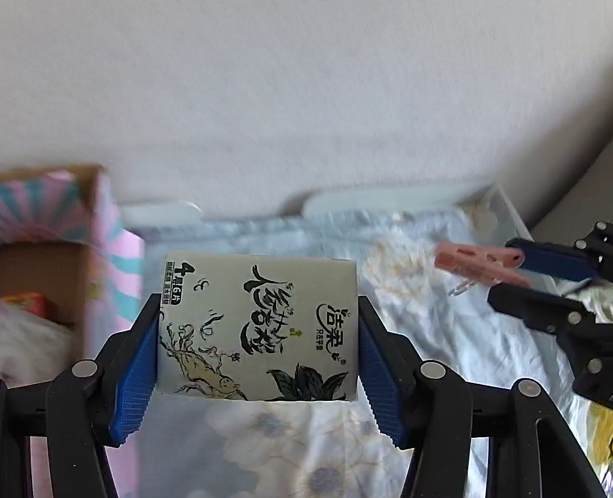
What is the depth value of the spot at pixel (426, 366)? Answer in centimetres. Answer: About 8.0 centimetres.
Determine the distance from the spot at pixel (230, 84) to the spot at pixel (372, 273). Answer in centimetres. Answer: About 22.5 centimetres.
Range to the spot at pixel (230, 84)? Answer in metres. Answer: About 0.209 metres.
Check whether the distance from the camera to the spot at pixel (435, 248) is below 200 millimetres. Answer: No.
